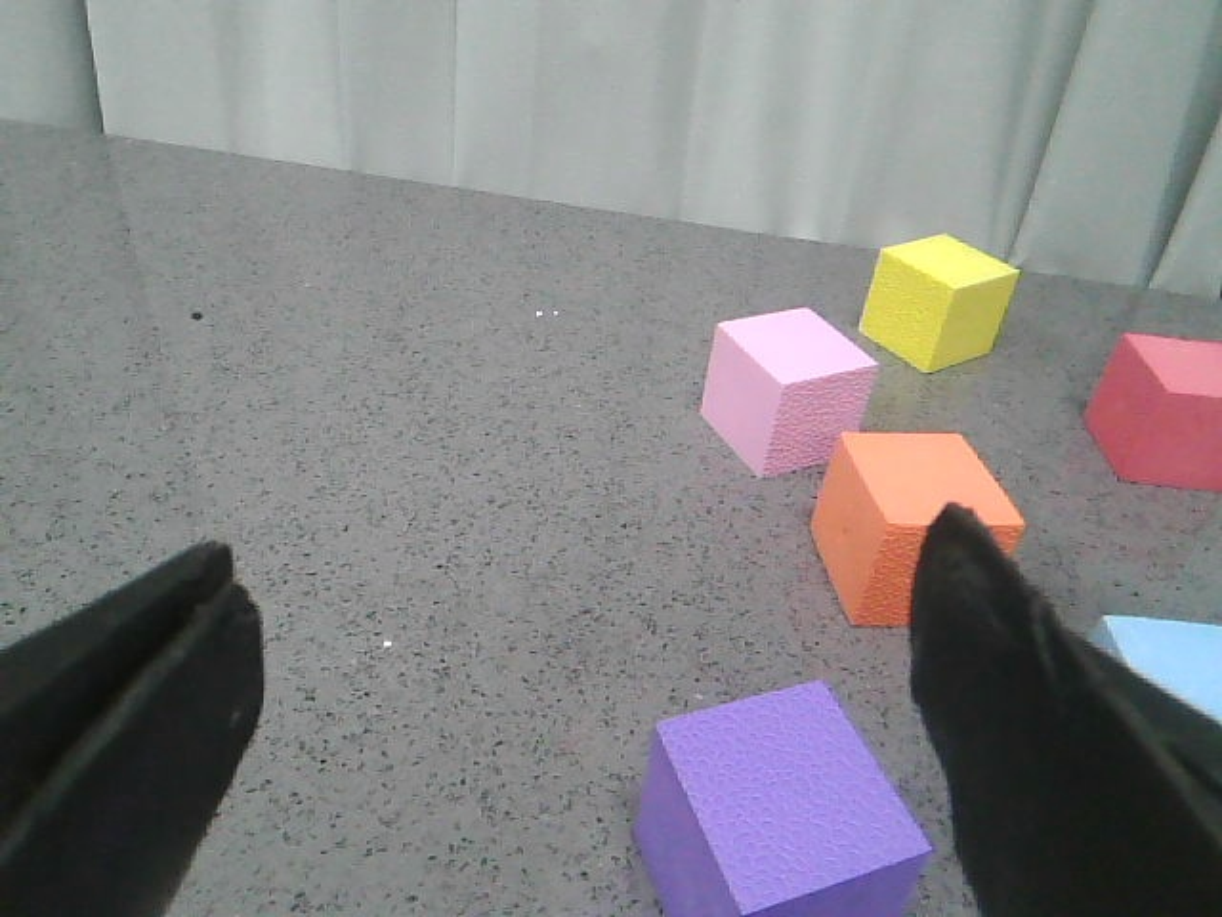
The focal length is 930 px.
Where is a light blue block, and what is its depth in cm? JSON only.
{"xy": [1169, 663], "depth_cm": 32.8}
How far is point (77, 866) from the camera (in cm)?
6.8
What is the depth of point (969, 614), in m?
0.092
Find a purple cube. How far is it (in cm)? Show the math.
Pixel: (779, 803)
Edge pixels: (640, 799), (902, 799)
Apparent span = 902 − 640 = 262 px
True span ≈ 8.0 cm
Depth = focal length × true span ÷ apparent span = 930 × 8.0 ÷ 262 = 28.4 cm
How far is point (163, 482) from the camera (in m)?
0.438
